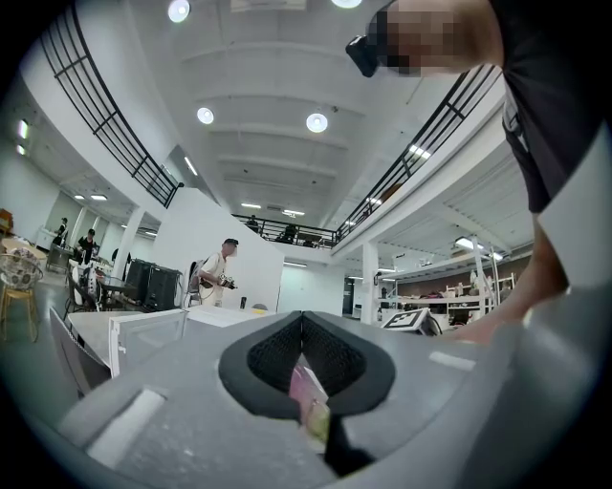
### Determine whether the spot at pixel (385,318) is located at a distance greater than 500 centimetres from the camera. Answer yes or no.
No.

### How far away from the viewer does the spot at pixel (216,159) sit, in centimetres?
503.7 centimetres.

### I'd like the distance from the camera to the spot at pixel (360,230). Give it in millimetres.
3233 millimetres.

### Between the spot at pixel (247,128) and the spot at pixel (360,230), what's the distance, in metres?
4.891 metres.

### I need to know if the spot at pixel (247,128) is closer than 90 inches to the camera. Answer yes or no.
No.

